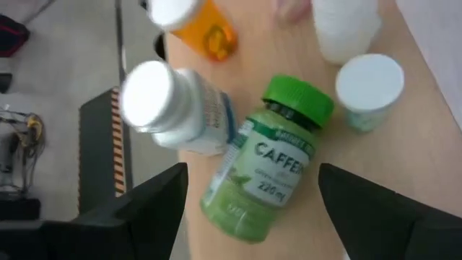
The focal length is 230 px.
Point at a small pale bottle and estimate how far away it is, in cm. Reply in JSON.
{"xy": [368, 91], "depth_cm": 10.1}
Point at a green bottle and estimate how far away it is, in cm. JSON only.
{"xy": [263, 170], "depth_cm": 12.8}
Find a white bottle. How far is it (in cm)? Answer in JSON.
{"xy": [343, 26], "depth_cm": 12.6}
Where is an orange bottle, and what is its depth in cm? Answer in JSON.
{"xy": [198, 26], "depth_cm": 17.1}
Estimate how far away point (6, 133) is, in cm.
225.7
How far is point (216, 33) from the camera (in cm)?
19.0
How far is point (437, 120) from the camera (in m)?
0.136
